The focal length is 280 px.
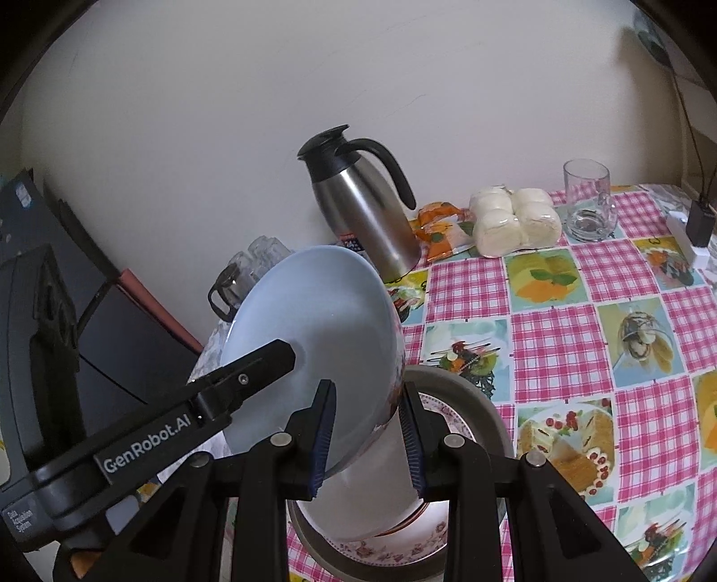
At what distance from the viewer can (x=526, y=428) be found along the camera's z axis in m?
0.233

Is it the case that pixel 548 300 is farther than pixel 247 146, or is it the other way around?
pixel 247 146

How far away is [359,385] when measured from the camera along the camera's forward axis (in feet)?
0.441

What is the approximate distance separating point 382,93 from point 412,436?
1.833 feet

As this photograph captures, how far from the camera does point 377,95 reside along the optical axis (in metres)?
0.402

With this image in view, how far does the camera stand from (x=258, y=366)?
118mm

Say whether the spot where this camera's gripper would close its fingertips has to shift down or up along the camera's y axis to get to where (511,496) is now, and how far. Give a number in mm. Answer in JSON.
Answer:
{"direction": "down", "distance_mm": 18}

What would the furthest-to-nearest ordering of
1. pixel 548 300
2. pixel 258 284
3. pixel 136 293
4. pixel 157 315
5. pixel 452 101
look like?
pixel 157 315 → pixel 136 293 → pixel 452 101 → pixel 548 300 → pixel 258 284

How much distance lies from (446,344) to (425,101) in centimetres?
44.0

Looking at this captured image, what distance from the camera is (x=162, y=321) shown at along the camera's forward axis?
130.6 cm

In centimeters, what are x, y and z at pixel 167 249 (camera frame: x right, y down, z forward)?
(-80.4, -27.3, 89.9)

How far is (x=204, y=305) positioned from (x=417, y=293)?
1.102 m

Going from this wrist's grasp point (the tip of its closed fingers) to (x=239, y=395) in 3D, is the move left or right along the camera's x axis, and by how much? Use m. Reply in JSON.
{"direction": "left", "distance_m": 0.054}

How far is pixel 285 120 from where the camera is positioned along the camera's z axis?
473mm

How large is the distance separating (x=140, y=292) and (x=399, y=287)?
1.503m

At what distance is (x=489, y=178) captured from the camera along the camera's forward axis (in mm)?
472

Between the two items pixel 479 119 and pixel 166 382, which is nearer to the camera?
pixel 479 119

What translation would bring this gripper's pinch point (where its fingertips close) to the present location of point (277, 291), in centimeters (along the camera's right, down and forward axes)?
(-5.0, -5.0, 2.2)

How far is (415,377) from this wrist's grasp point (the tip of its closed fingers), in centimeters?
15.7

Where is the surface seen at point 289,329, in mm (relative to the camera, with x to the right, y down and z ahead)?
(-43, 8, 156)

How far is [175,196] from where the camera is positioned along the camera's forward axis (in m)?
0.688

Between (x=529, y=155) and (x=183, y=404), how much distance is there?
0.614 m

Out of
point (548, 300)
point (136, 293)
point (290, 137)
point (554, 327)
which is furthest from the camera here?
point (136, 293)

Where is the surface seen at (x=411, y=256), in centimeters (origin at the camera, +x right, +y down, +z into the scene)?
(8.5, -10.4, 47.5)

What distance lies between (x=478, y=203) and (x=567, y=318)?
234 millimetres

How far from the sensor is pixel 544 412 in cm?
23.2

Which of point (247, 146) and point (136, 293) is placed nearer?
point (247, 146)
